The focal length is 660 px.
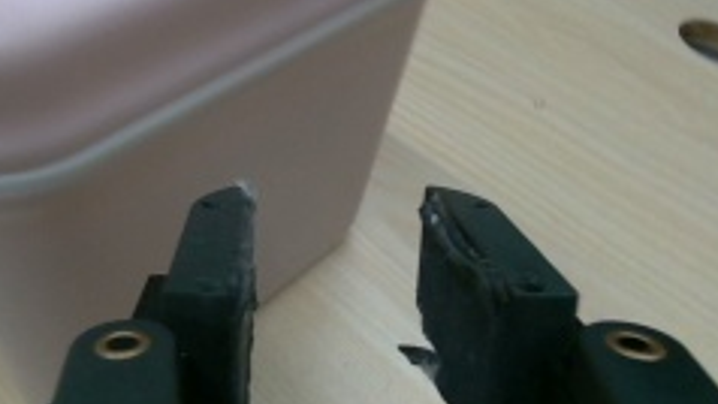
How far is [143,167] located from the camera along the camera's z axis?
0.437 ft

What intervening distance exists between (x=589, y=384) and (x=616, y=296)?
0.230 meters

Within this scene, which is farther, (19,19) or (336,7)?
(336,7)

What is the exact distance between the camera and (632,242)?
0.307 metres

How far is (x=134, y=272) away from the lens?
6.26 inches

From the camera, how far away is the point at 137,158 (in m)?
0.130

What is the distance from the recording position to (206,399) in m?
0.074

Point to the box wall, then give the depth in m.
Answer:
(140, 227), 0.148 m

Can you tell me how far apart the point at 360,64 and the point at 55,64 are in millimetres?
95

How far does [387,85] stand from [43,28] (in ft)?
0.411

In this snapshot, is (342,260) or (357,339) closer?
(357,339)

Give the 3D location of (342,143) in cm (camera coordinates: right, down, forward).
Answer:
(-0.6, -1.9, 21.1)

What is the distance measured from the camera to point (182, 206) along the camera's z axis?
0.156 meters

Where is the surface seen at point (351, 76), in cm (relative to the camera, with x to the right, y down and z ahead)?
(-0.3, -3.5, 18.4)

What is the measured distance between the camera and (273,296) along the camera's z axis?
0.252 m

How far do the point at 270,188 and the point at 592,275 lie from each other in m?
0.163

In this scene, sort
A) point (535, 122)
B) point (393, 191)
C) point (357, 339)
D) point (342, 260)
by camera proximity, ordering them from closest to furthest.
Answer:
point (357, 339) < point (342, 260) < point (393, 191) < point (535, 122)

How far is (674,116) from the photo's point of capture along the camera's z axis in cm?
37.3
